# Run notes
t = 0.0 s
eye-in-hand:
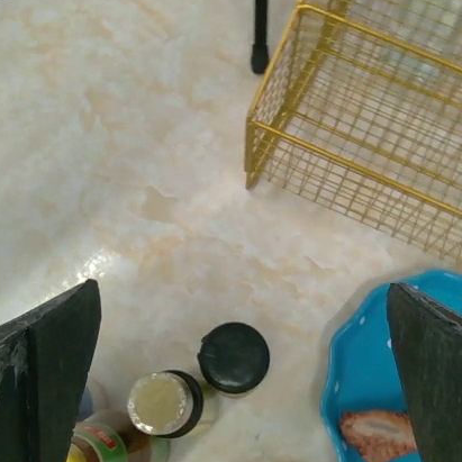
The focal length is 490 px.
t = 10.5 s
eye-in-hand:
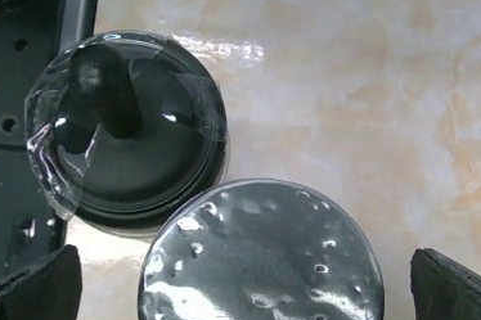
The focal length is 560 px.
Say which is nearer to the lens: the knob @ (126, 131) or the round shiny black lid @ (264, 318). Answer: round shiny black lid
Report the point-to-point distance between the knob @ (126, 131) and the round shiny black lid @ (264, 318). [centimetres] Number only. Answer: 6.8
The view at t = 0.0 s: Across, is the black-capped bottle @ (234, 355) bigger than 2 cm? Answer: Yes.
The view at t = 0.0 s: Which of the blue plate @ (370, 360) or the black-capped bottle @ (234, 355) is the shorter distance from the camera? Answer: black-capped bottle
